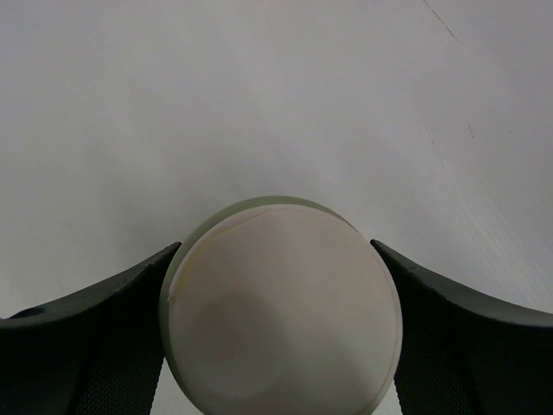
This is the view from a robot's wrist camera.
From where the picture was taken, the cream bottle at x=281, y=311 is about 74 mm away.
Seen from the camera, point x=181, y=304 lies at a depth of 75 mm.
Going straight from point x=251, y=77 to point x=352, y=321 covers 217 mm.
